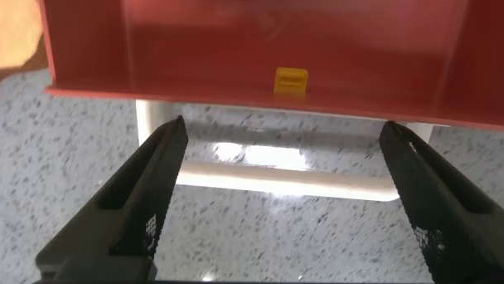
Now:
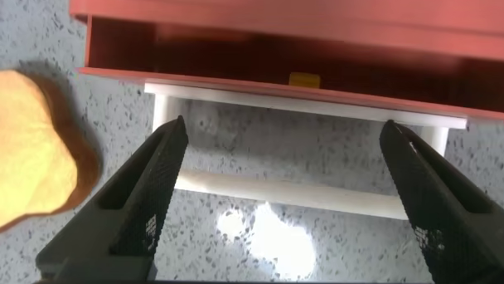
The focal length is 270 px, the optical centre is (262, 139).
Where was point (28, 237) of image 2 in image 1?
[8, 107]
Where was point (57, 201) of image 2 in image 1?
[25, 49]
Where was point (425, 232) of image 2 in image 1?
on the gripper
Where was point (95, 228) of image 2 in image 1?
on the gripper
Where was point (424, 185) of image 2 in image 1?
on the gripper
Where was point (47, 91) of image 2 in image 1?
out of view
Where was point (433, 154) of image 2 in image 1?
on the gripper
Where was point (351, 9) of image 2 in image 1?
out of view
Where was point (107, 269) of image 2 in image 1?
on the gripper
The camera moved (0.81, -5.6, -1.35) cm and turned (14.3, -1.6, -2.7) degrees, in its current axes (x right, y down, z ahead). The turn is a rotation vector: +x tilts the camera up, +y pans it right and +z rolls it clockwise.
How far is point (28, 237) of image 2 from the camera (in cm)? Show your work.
Same point in image 1: (8, 107)
Lens distortion: small
Corrected for the turn = (8, 107) rotated by (-14.3, 1.6, 2.7) degrees = (23, 163)
Parallax in y = 163 - 237 = -74 px
Pixels from centre = 163 - 139 = 24 px
Depth = (focal length * move down - pixels from centre * move ahead) / parallax = (270 * (-5.6) - 24 * (-1.35)) / (-74) = (-1512 - (-32.4)) / (-74) = -1479.6 / (-74) = 20.0 cm
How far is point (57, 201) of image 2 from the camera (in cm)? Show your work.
Same point in image 1: (25, 49)
Lens distortion: small
Corrected for the turn = (25, 49) rotated by (-14.3, 1.6, 2.7) degrees = (53, 111)
Parallax in y = 111 - 201 = -90 px
Pixels from centre = 111 - 139 = -28 px
Depth = (focal length * move down - pixels from centre * move ahead) / parallax = (270 * (-5.6) - (-28) * (-1.35)) / (-90) = (-1512 - 37.8) / (-90) = -1549.8 / (-90) = 17.2 cm
